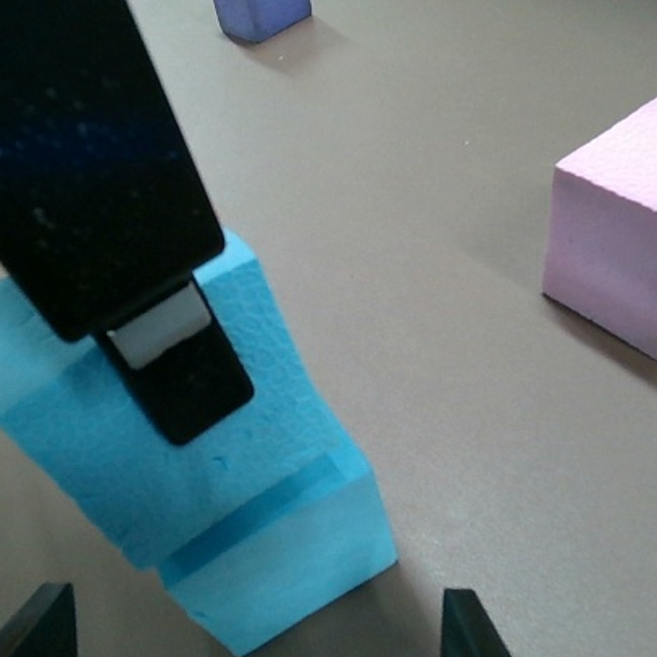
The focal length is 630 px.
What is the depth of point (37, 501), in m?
0.269
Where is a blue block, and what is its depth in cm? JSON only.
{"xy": [254, 12], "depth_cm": 50.4}
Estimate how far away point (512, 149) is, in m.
0.354
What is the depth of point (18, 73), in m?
0.080
